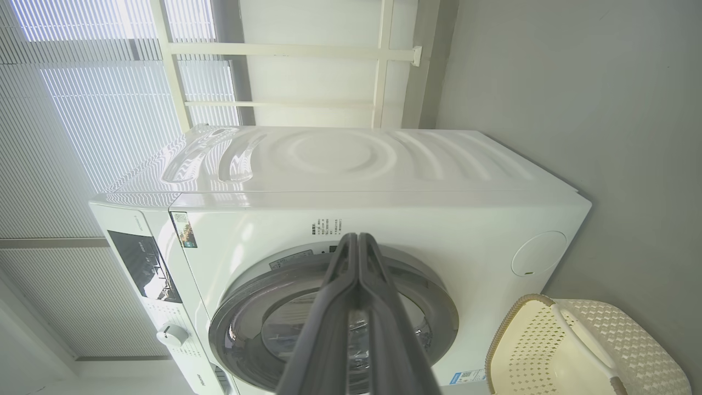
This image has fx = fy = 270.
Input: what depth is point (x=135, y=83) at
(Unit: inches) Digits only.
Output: 45.4
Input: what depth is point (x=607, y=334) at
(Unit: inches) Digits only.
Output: 14.6
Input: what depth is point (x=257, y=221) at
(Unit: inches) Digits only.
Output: 16.2
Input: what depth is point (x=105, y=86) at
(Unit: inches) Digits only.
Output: 45.3
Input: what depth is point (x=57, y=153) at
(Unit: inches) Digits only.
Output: 49.5
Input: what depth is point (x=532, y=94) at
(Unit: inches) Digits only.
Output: 24.7
